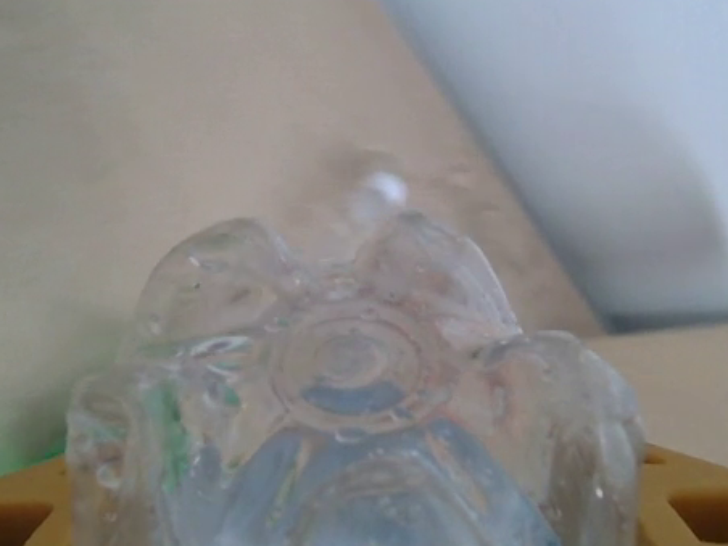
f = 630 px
A string stretched from point (55, 252) to point (577, 78) would measure 0.579 m.
Comparing how far point (55, 252) and point (720, 516) are from the camera, the farther is point (55, 252).
As the crow flies, point (116, 300) to point (645, 116) is 0.615 m.
Point (577, 78) has a depth from the camera of 0.675 m.
Measured point to point, point (519, 181) and point (720, 516) are 0.802 m apart.
